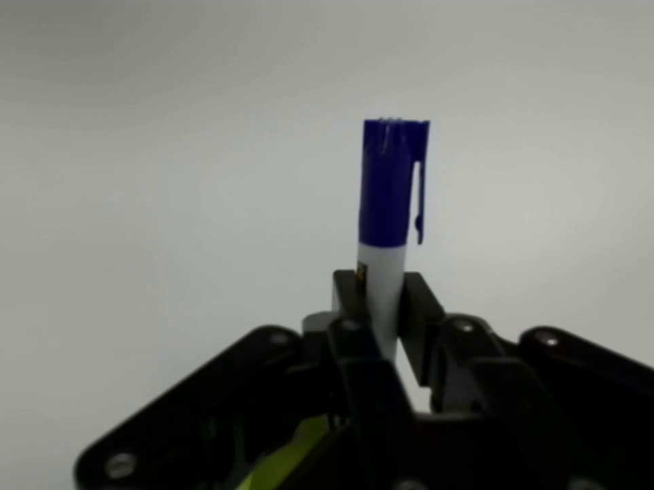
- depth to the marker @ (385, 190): 148 mm
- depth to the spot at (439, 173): 384 mm
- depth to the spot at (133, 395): 268 mm
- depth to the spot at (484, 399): 96 mm
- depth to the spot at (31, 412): 249 mm
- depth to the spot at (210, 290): 300 mm
